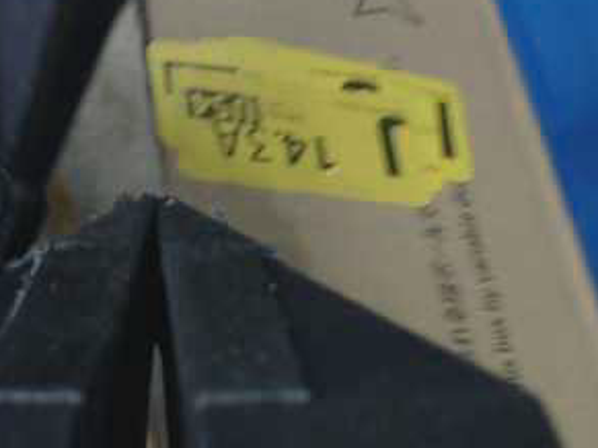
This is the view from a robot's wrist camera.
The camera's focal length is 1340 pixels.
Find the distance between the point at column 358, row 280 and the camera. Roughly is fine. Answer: The range from the camera to the point at column 358, row 280 is 9 inches.
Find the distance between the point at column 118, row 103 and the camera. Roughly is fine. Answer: The range from the camera to the point at column 118, row 103 is 9 inches.
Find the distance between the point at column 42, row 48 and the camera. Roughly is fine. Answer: The range from the camera to the point at column 42, row 48 is 5 inches.
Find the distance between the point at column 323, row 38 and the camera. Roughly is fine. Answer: The range from the camera to the point at column 323, row 38 is 10 inches.
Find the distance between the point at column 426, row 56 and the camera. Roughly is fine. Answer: The range from the camera to the point at column 426, row 56 is 10 inches.
